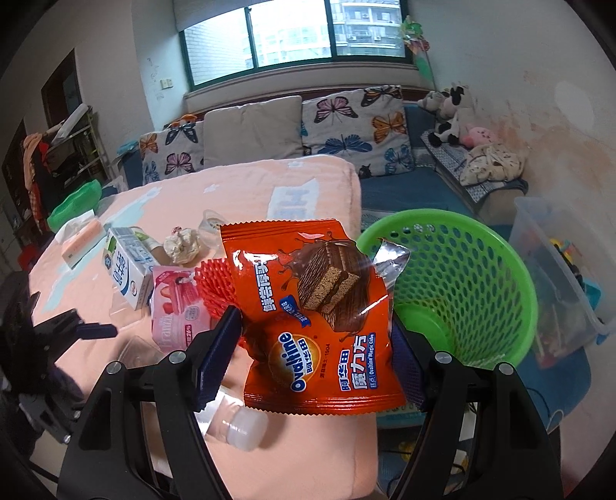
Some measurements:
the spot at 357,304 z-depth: 4.1 in
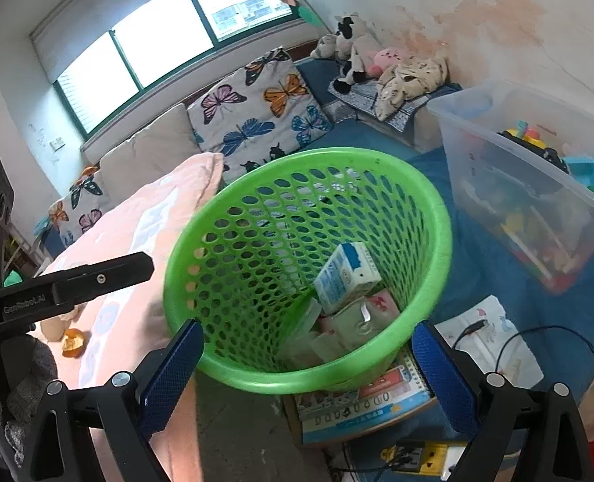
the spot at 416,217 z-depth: 9.4 in
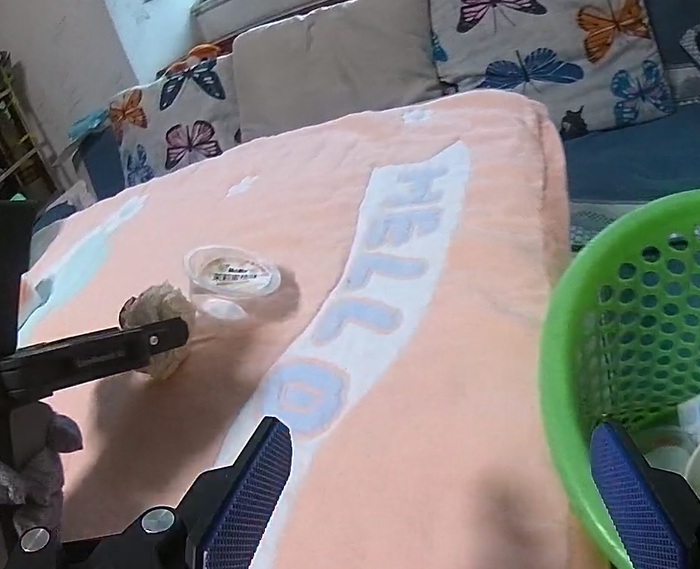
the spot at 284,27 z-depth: 45.6 in
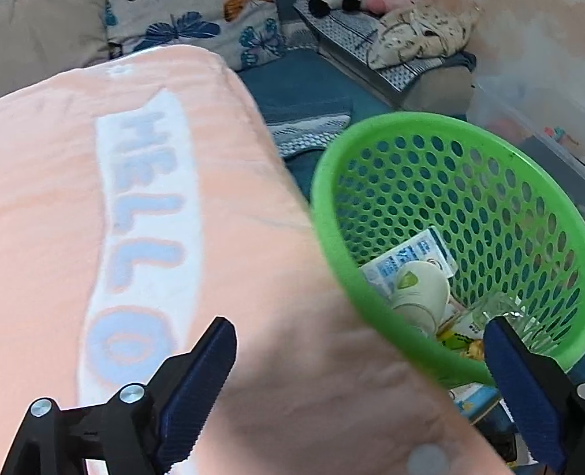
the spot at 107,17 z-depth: 31.5 in
